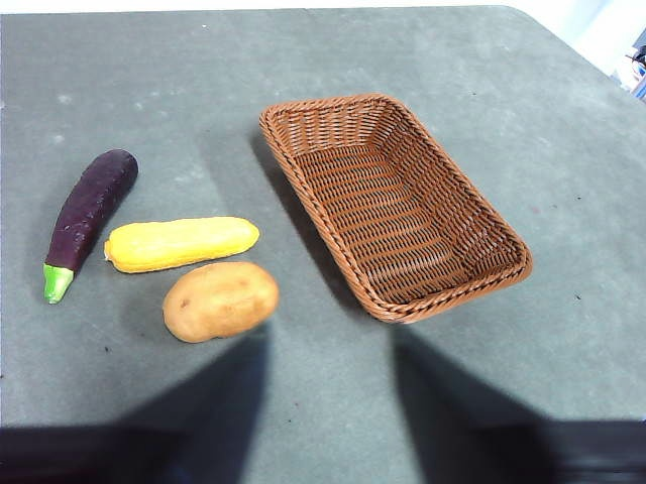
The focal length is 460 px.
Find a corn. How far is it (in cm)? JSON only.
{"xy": [183, 244], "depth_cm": 40.4}
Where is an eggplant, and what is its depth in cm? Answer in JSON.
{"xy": [90, 208], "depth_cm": 40.6}
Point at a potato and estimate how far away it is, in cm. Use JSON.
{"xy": [221, 300], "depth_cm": 35.6}
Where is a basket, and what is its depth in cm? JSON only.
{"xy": [395, 208], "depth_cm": 52.8}
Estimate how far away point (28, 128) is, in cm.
49.3
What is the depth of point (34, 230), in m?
0.418
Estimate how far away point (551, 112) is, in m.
0.765
